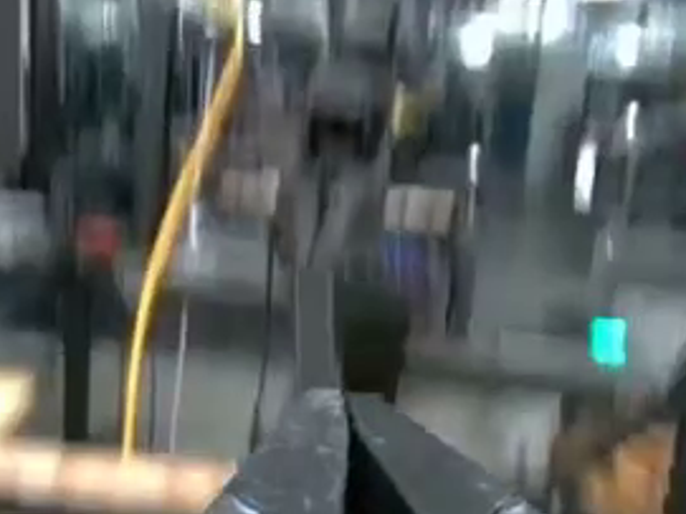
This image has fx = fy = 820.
How far back from the lens is the surface at (110,239)?
252 cm

From the camera, how far is the surface at (115,130)?
298 cm

Could you tell me how far apart the surface at (18,236) and the surface at (110,239) really are?
36 cm

is the surface at (21,297) more distant from the lens than the surface at (158,67)
No

I need to know which is nearer the camera, the surface at (591,8) or the surface at (454,487).
The surface at (454,487)

